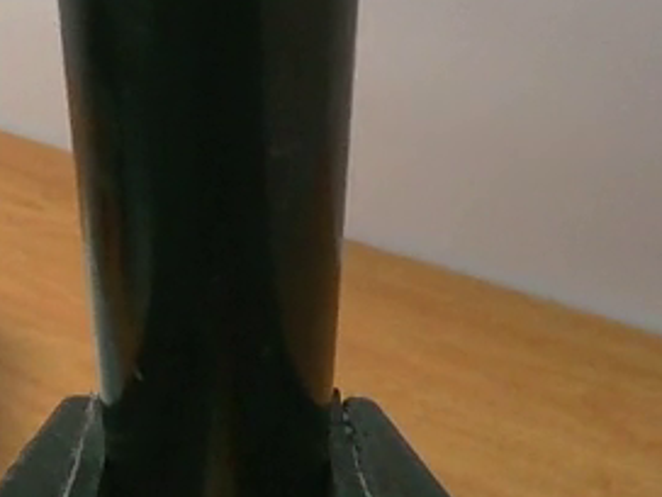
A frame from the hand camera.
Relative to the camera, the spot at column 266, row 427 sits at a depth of 3.1 in.
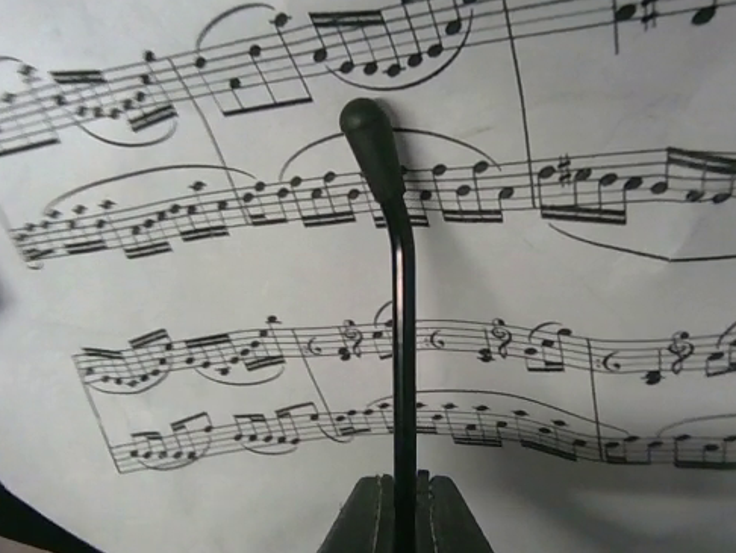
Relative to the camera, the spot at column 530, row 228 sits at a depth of 3.5 in.
